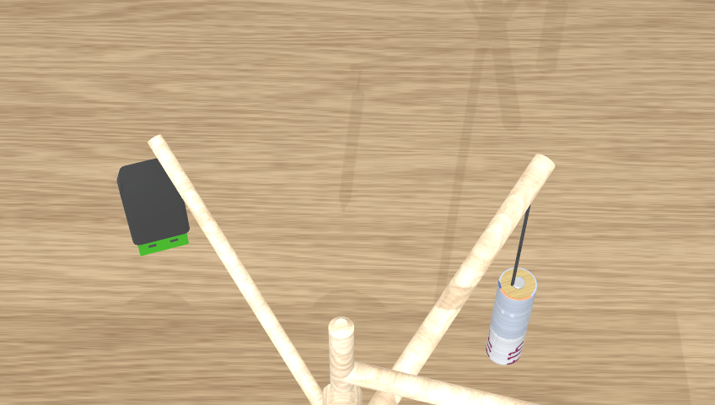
Relative to the camera, the plug located at x=153, y=207 sits at a depth of 1.5 feet.
The distance between the lens and the battery located at x=511, y=315 is 1.9 feet.
Measured point to point, the plug located at x=153, y=207 and pixel x=518, y=323 are 0.7 feet apart.
The distance between the lens and pixel x=8, y=212 is 5.7 feet.
Between pixel x=313, y=265 and pixel x=518, y=323, the one lying at greater depth is pixel x=313, y=265.
In this image, the depth of pixel x=292, y=280 is roughly 5.5 feet.
Pixel x=476, y=297 sits 5.4 feet from the camera.
The distance of pixel x=476, y=297 from the battery located at x=511, y=315 is about 3.6 feet.
